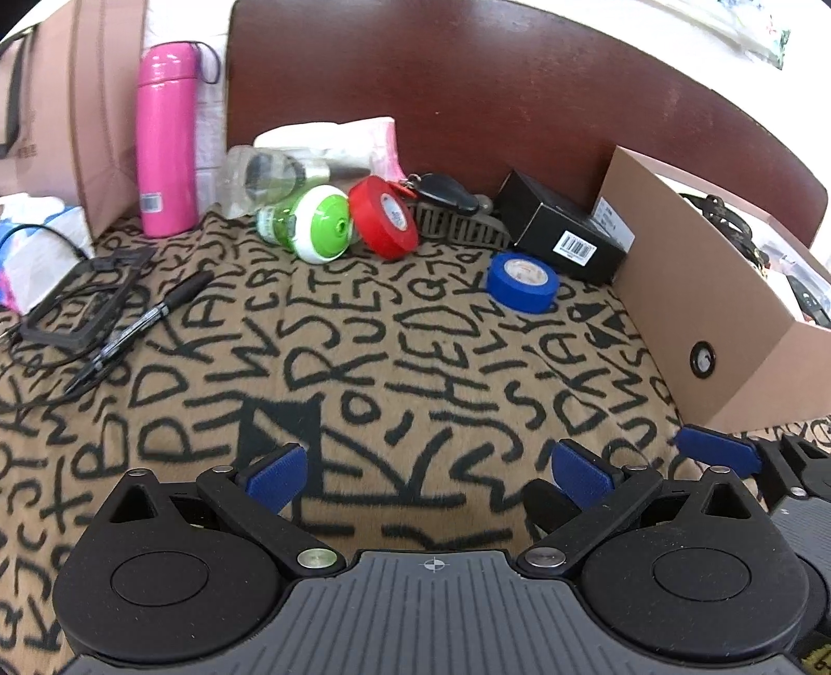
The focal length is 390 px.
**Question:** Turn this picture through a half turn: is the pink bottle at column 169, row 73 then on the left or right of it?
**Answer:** Right

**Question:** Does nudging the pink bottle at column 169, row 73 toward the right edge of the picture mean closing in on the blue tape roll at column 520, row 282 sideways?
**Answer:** Yes

